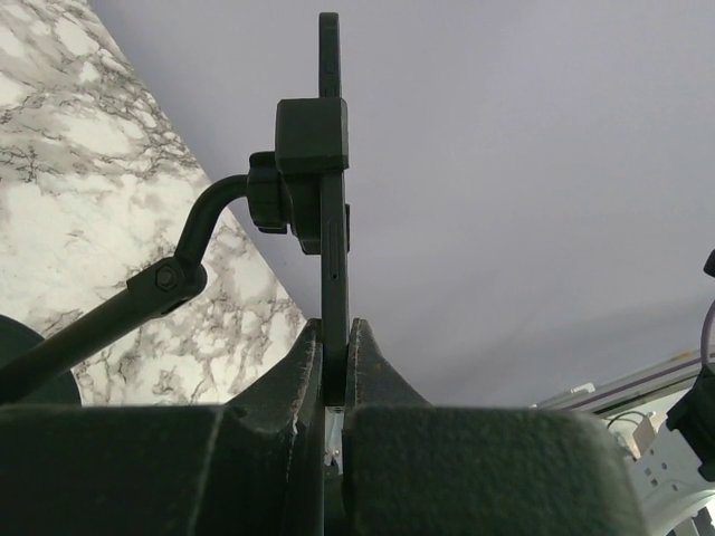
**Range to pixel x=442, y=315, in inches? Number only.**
25.8

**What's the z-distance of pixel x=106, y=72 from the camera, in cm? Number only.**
47.0

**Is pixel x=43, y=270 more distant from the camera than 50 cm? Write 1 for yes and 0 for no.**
0

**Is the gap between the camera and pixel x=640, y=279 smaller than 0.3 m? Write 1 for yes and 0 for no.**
0

